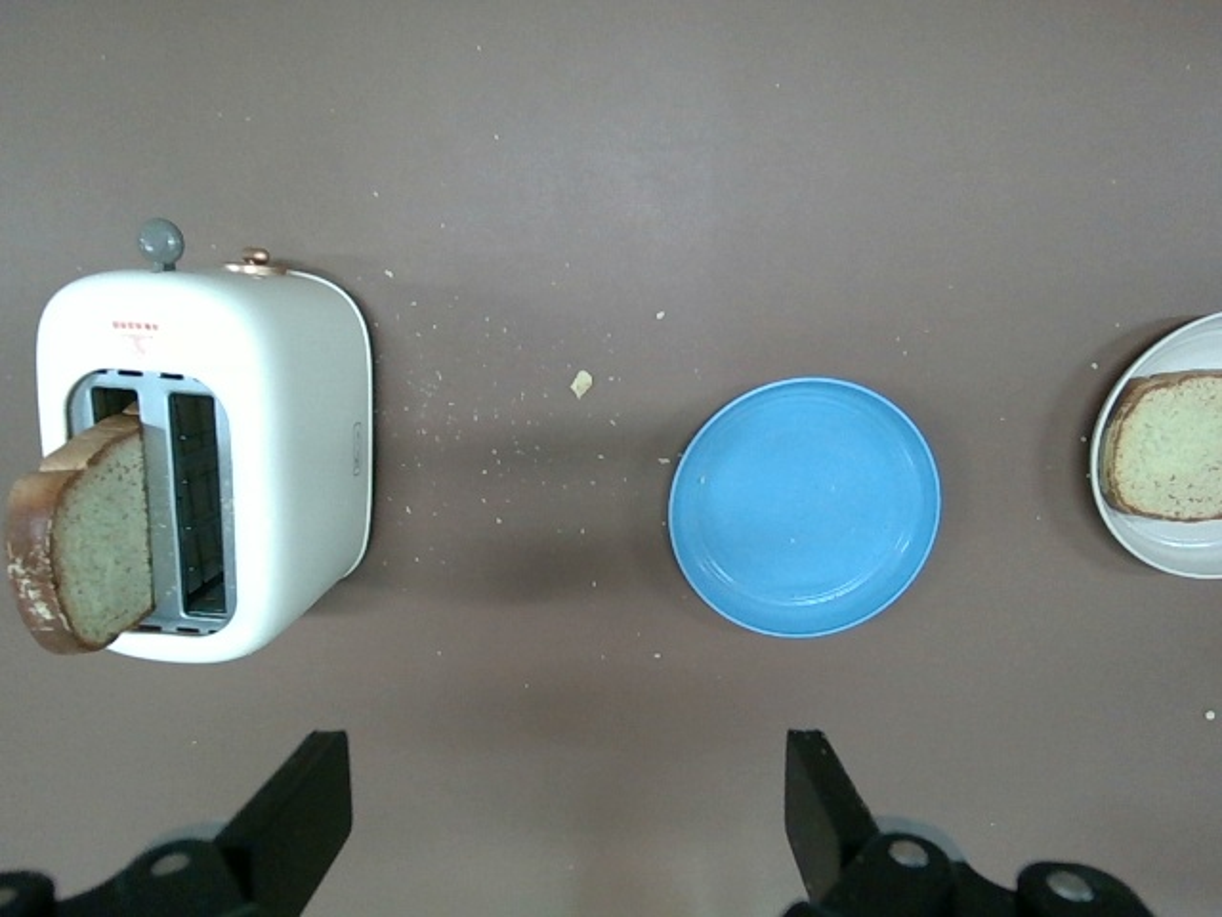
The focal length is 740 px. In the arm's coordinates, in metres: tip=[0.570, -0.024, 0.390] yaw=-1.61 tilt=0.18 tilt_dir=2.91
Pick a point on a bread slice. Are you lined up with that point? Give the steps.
Bread slice: at (79, 514)
Going straight down, the gripper lands at: (620, 412)
Gap right in the image ≈ -0.254 m
Gap up in the image ≈ -0.006 m
Image right, in the arm's axes = (cos(yaw), sin(yaw)) = (cos(-1.61), sin(-1.61)) = (-0.039, -0.999)
Image up, in the arm's axes = (-sin(yaw), cos(yaw)) = (0.999, -0.039)
Move = gap right · image right + gap up · image up = -0.254 · (-0.039, -0.999) + (-0.006) · (0.999, -0.039) = (0.004, 0.254) m
New position = tip + move = (0.570, -0.024) + (0.004, 0.254) = (0.574, 0.230) m
Length of the move = √(0.004² + 0.254²) = 0.254 m
Lined up (within 0.02 m)? 0.254 ≥ 0.02, so no
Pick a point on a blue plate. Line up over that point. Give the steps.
Blue plate: at (804, 491)
Going straight down, the gripper lands at: (620, 412)
Gap right in the image ≈ 0.137 m
Gap up in the image ≈ -0.062 m
Image right, in the arm's axes = (cos(yaw), sin(yaw)) = (cos(-1.61), sin(-1.61)) = (-0.039, -0.999)
Image up, in the arm's axes = (-sin(yaw), cos(yaw)) = (0.999, -0.039)
Move = gap right · image right + gap up · image up = 0.137 · (-0.039, -0.999) + (-0.062) · (0.999, -0.039) = (-0.067, -0.134) m
New position = tip + move = (0.570, -0.024) + (-0.067, -0.134) = (0.503, -0.158) m
Length of the move = √((-0.067)² + (-0.134)²) = 0.150 m
Lined up before the move (within 0.02 m)? 0.150 ≥ 0.02, so no
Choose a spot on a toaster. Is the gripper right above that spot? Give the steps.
Toaster: at (243, 363)
Going straight down, the gripper lands at: (620, 412)
Gap right in the image ≈ -0.193 m
Gap up in the image ≈ 0.057 m
Image right, in the arm's axes = (cos(yaw), sin(yaw)) = (cos(-1.61), sin(-1.61)) = (-0.039, -0.999)
Image up, in the arm's axes = (-sin(yaw), cos(yaw)) = (0.999, -0.039)
Move = gap right · image right + gap up · image up = -0.193 · (-0.039, -0.999) + 0.057 · (0.999, -0.039) = (0.064, 0.191) m
New position = tip + move = (0.570, -0.024) + (0.064, 0.191) = (0.634, 0.167) m
Length of the move = √(0.064² + 0.191²) = 0.201 m
Lined up (within 0.02 m)? 0.201 ≥ 0.02, so no
